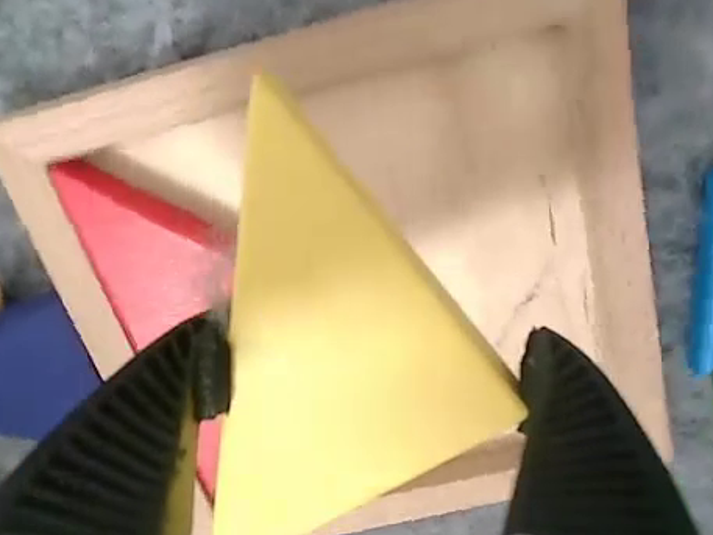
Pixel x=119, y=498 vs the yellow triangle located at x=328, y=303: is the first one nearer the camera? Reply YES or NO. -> YES.
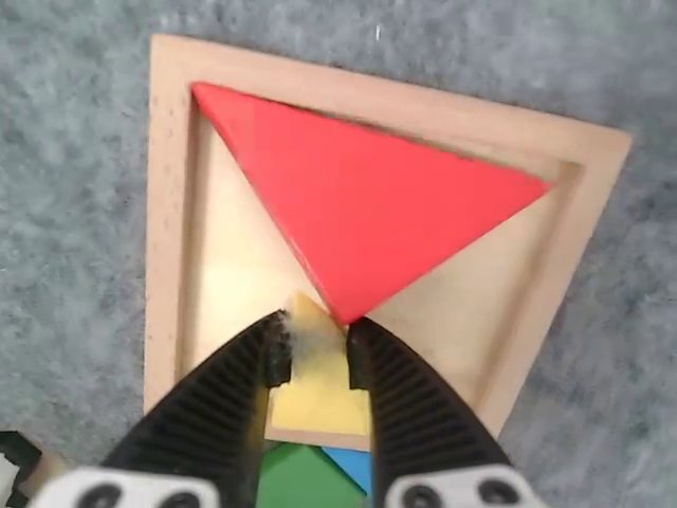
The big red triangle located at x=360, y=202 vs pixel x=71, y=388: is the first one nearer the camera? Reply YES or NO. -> YES.
